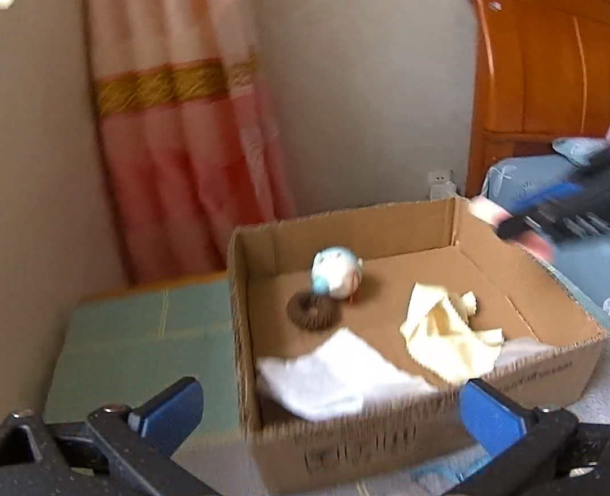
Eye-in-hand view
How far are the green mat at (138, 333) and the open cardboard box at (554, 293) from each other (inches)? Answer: approx. 15.1 inches
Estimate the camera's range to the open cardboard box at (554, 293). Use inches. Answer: approx. 11.8 inches
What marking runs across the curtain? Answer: A patterned gold band runs across the curtain.
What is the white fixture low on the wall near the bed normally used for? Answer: Plugging in electrical devices
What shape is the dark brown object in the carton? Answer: A ring, like a donut
